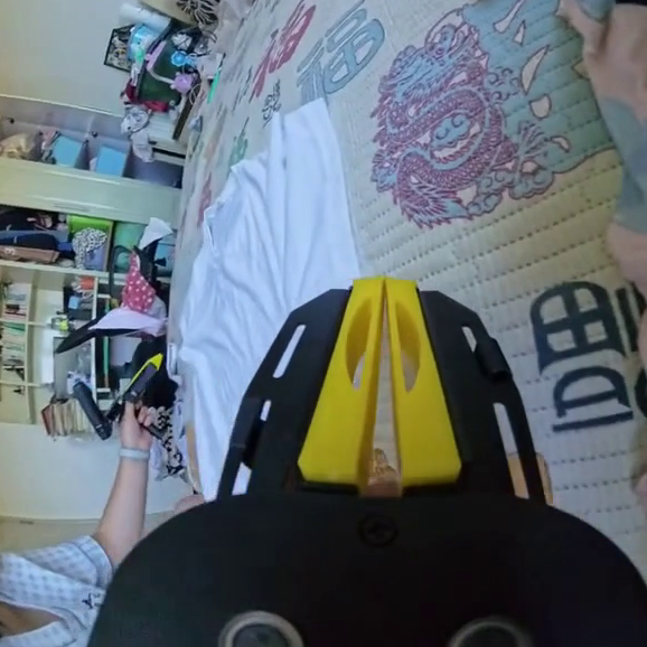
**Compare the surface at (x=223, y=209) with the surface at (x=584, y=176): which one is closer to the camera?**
The surface at (x=584, y=176).

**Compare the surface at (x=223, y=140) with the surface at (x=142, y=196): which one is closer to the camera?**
The surface at (x=223, y=140).

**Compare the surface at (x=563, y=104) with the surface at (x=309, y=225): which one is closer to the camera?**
The surface at (x=563, y=104).

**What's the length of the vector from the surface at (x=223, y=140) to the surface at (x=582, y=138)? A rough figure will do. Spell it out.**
Twenty-seven inches.

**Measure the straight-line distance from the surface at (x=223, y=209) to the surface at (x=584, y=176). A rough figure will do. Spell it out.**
Nineteen inches.

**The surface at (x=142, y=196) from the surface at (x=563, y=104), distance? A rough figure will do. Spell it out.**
One hundred fifteen inches.

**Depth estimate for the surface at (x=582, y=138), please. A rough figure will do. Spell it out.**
Four inches.

